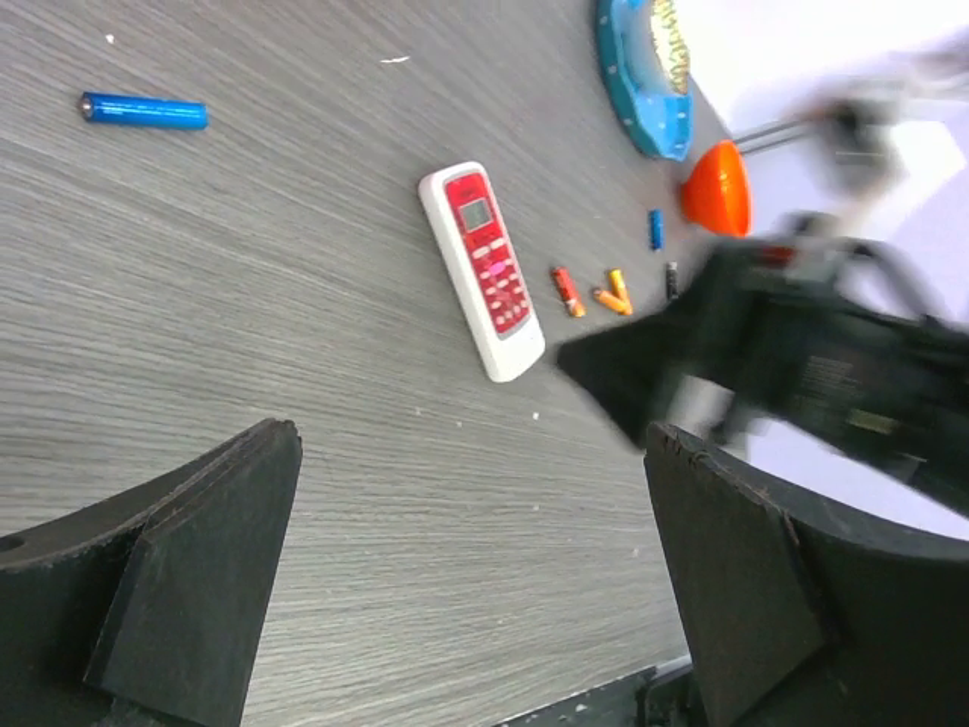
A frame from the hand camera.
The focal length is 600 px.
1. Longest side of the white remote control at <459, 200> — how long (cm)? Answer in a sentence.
The span of the white remote control at <459, 200> along its longest direction is 13.2cm.
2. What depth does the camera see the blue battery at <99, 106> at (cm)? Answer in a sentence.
The camera is separated from the blue battery at <99, 106> by 20.5cm.
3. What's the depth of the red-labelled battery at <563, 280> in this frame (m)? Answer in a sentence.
The depth of the red-labelled battery at <563, 280> is 0.446m.
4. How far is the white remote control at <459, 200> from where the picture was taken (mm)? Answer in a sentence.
In this image, the depth of the white remote control at <459, 200> is roughly 346mm.
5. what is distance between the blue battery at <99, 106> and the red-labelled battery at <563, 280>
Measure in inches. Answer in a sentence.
Going straight from the blue battery at <99, 106> to the red-labelled battery at <563, 280> covers 12.2in.
